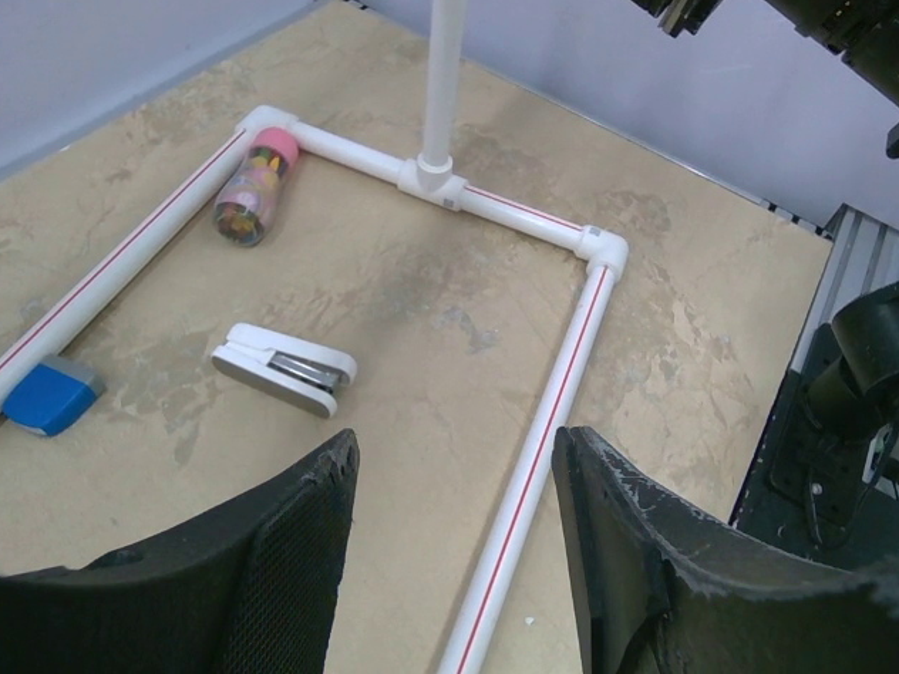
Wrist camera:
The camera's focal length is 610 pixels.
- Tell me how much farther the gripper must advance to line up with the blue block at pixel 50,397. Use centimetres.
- Roughly 17.5 centimetres.
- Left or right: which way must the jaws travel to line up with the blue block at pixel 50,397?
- Left, no doubt.
